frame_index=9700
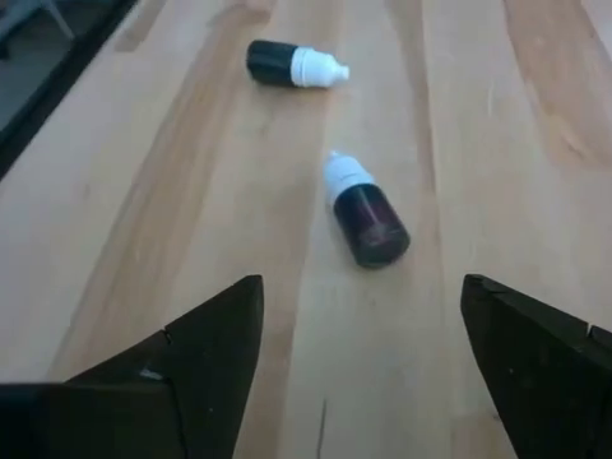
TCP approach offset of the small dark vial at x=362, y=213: 3 centimetres
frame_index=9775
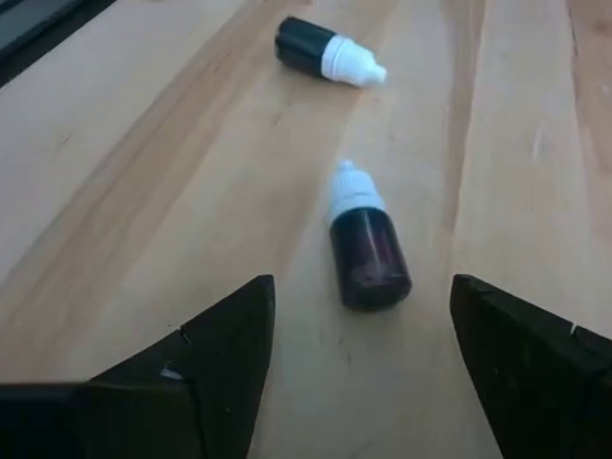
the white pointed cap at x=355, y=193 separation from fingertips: 3 centimetres
